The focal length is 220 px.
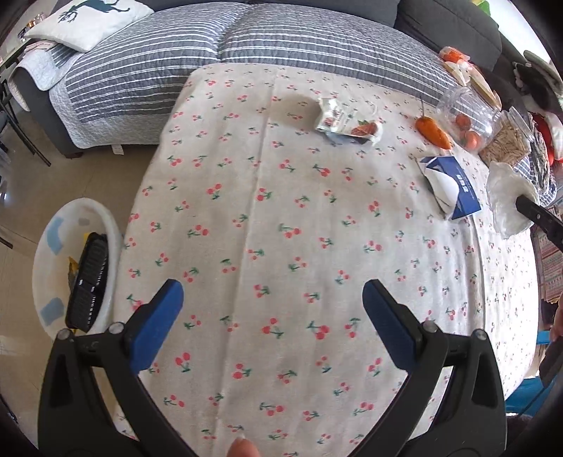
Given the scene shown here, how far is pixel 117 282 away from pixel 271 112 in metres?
0.252

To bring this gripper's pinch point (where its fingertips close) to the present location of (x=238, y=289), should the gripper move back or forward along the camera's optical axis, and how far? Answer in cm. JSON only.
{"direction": "forward", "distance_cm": 2.9}

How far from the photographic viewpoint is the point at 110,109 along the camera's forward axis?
14.75 inches

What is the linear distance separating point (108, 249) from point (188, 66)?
352 mm

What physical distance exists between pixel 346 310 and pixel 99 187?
0.760 meters

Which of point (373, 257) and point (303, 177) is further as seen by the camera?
point (303, 177)

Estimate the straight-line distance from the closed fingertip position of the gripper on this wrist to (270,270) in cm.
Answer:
3.8

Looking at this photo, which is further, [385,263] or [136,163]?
[136,163]

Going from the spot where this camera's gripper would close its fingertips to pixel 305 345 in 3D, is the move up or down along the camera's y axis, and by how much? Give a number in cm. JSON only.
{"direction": "down", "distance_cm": 6.0}

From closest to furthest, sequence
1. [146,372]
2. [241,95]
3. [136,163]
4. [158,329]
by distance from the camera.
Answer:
[158,329], [146,372], [241,95], [136,163]

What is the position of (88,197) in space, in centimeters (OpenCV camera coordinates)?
(-60.9, -8.0, 52.3)

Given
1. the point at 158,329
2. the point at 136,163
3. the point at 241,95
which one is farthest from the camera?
the point at 136,163

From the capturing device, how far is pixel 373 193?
207 mm

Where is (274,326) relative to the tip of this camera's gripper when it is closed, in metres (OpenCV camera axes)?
(0.002, 0.045, 0.019)

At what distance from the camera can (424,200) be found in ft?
0.695

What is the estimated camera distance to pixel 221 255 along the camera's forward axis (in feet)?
0.557

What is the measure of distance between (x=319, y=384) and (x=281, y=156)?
214mm

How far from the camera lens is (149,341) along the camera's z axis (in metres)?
0.065

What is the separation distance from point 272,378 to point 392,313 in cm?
11.1

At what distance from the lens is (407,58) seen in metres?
0.293

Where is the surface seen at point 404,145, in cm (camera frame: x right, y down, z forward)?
(18.3, -10.6, 24.7)

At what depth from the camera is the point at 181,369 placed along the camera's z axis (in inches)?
5.03

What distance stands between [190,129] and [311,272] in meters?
0.210

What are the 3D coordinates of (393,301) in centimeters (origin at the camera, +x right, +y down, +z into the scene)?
(5.3, 3.5, 8.0)

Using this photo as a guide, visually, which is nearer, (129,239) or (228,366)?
(228,366)

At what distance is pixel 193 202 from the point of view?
7.49 inches

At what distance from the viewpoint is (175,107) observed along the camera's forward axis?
0.253 meters
